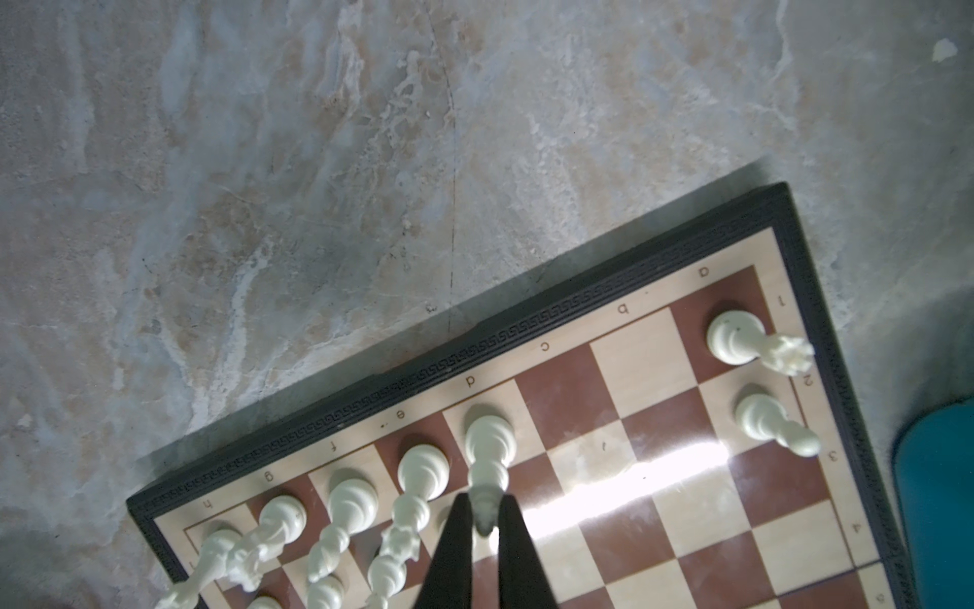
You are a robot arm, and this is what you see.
Looking at this frame, how far are the fingertips from the board seen at (632, 368), in metres? Round it.
0.07
